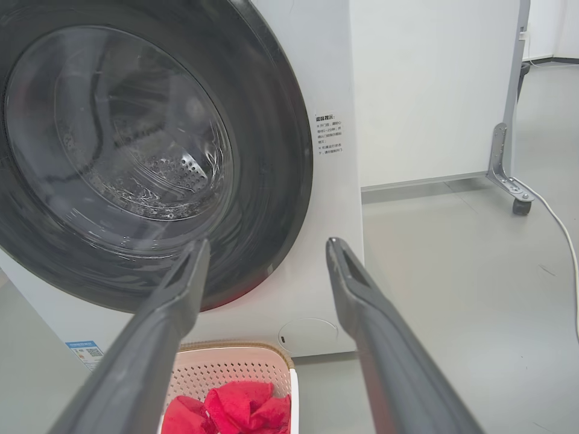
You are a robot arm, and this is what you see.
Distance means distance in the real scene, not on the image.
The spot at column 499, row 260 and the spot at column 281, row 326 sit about six hundred sixteen millimetres from each other.
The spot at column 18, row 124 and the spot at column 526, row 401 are eight hundred fifty-nine millimetres apart.
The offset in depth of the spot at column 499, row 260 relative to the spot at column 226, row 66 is four hundred forty-five millimetres.
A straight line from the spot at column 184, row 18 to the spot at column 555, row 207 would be one thousand one hundred thirty millimetres long.
